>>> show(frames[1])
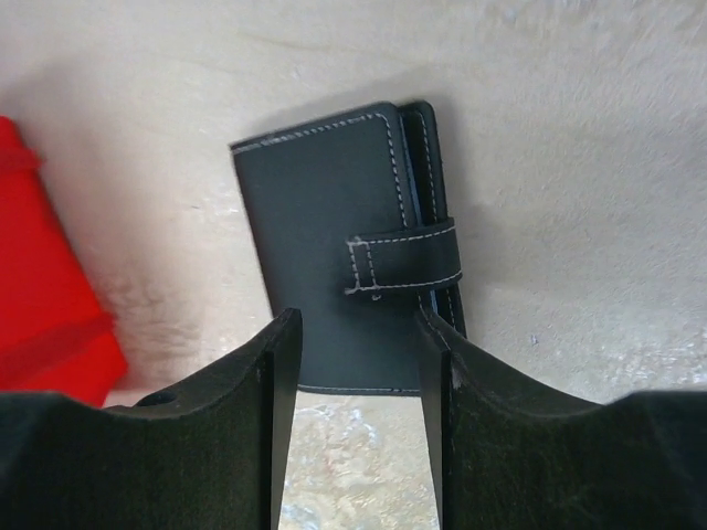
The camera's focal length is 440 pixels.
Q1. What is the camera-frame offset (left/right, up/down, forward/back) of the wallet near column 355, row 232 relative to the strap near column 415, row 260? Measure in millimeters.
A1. left 21 / up 10 / forward 7

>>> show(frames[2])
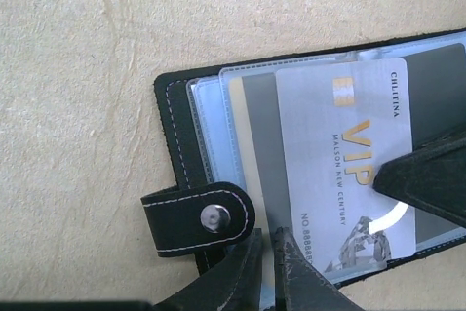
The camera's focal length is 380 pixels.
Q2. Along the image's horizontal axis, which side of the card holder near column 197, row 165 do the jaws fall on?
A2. right

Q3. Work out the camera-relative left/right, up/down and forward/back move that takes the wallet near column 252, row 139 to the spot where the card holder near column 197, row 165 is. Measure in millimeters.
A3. left 20 / down 10 / back 4

